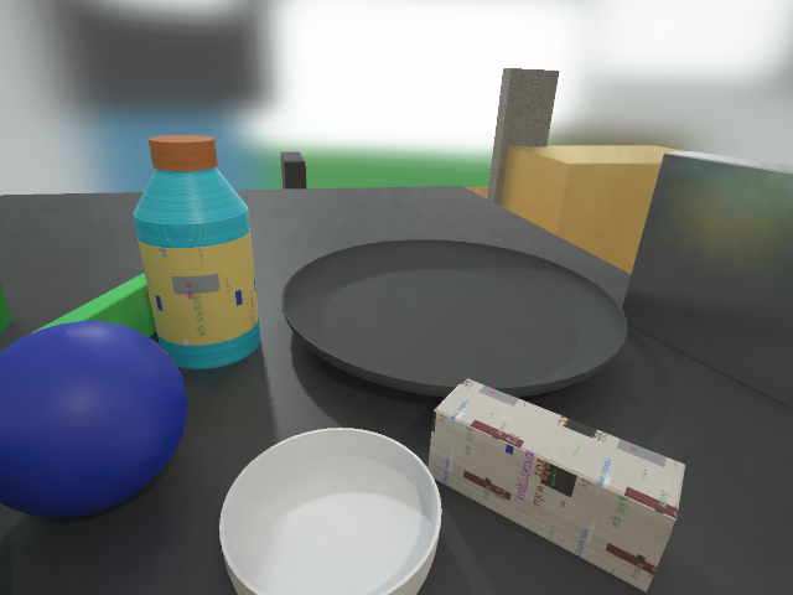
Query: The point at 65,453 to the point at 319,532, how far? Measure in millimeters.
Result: 82 millimeters
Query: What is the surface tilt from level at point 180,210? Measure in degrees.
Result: 57°
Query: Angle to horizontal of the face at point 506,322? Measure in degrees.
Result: 0°
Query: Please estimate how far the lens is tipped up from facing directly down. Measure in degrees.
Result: 65°
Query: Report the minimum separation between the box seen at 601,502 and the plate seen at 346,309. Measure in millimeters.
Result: 11 millimeters
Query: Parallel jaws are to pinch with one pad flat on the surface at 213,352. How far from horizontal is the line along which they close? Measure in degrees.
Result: 0°
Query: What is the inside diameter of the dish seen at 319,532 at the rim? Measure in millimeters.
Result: 70 millimeters
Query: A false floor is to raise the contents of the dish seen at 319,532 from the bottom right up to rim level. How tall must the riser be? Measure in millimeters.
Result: 13 millimeters
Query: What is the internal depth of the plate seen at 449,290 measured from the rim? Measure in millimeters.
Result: 18 millimeters
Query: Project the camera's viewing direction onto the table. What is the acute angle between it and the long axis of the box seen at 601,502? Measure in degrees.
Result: 57°
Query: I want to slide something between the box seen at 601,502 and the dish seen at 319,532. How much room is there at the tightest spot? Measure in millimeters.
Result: 8 millimeters
